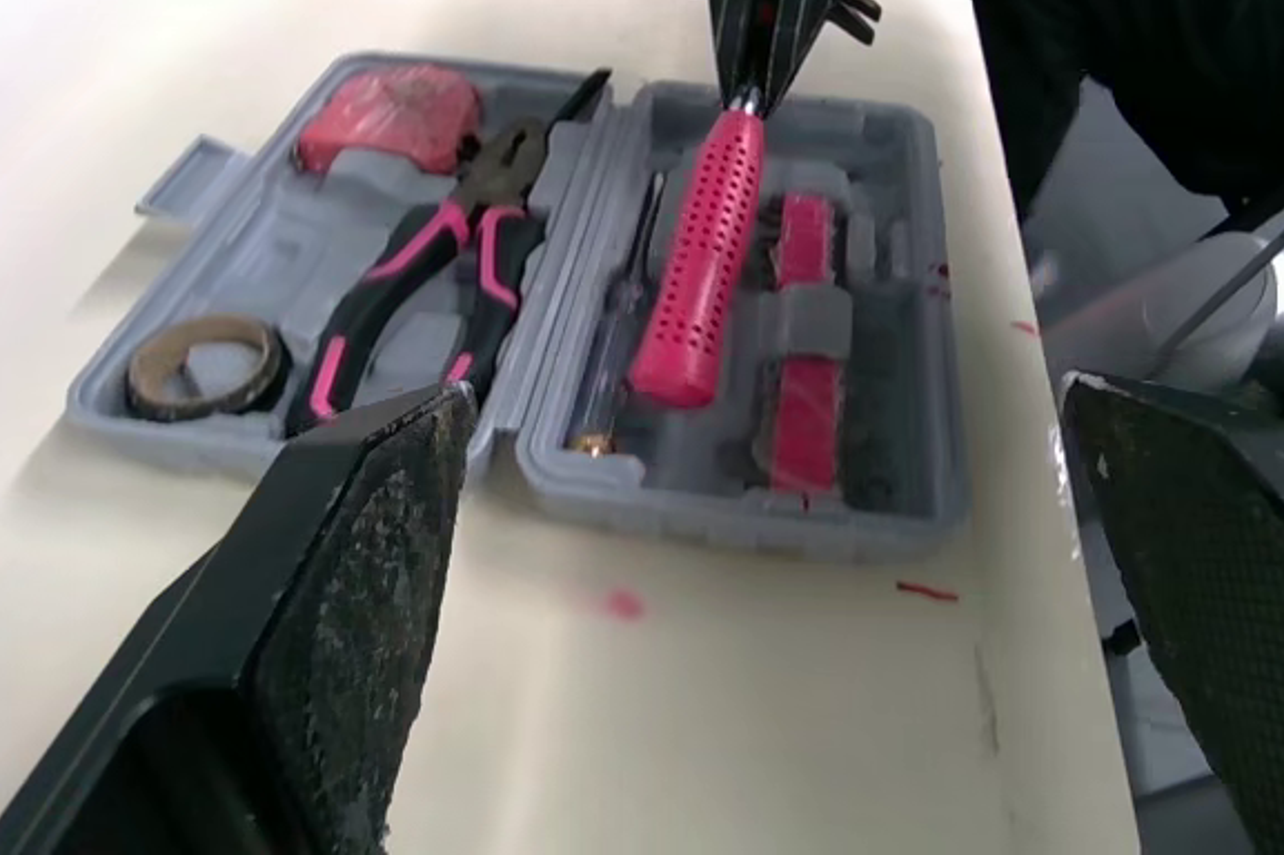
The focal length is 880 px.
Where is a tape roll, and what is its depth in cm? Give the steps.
Location: (161, 355)
Endpoints: (128, 377), (287, 355)
Size in pixels = sqrt((287 - 128)^2 + (377 - 355)^2) = 161 px
Physical size ≈ 4.3 cm
Depth = focal length * physical size / size in pixels = 880 * 4.3 / 161 = 23.5 cm
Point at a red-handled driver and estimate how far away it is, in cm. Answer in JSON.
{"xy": [679, 352], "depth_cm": 22.2}
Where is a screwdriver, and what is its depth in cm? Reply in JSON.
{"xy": [590, 437], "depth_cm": 23.4}
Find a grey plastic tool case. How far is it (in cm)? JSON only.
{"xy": [283, 237], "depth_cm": 29.7}
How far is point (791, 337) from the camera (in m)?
0.258
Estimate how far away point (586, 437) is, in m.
0.234
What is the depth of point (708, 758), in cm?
19.2
